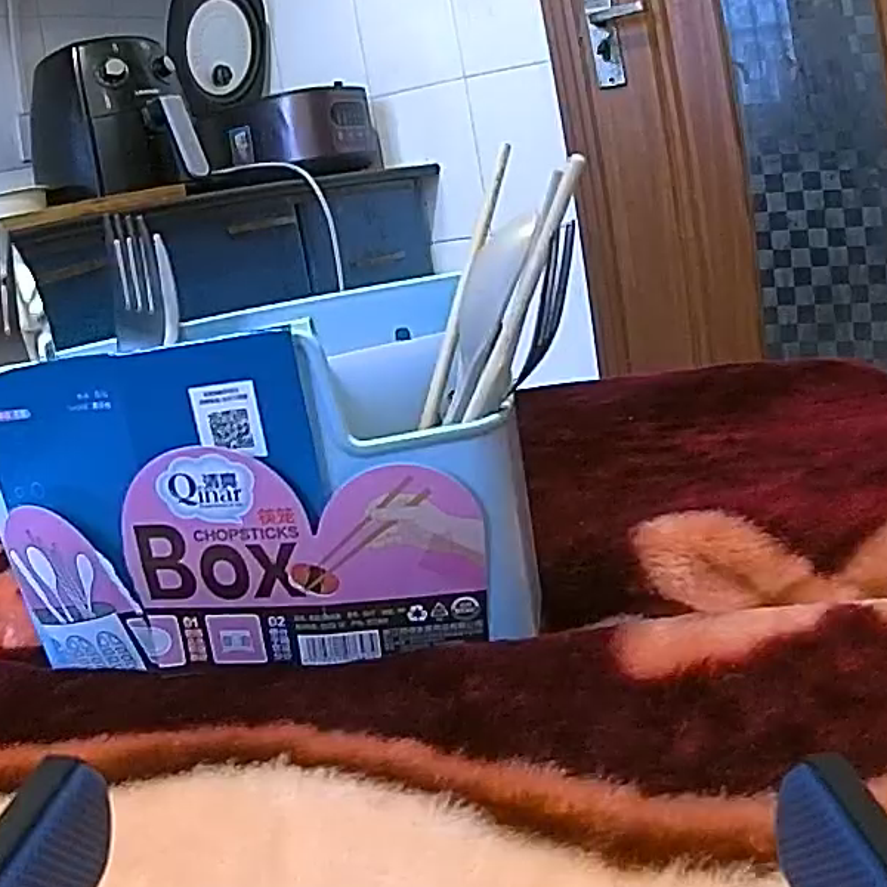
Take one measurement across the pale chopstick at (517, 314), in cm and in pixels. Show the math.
Actual size ~ 8.6 cm
Edges: (478, 415), (581, 156)
Apparent size = sqrt((581 - 478)**2 + (415 - 156)**2) = 279 px
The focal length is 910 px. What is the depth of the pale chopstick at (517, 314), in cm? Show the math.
Distance = focal length * actual size / apparent size = 910 * 8.6 / 279 = 28.1 cm
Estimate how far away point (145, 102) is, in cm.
121.4
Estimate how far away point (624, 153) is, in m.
1.414
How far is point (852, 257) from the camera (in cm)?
132.3
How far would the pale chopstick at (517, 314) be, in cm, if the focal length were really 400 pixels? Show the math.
Distance = focal length * actual size / apparent size = 400 * 8.6 / 279 = 12.3 cm
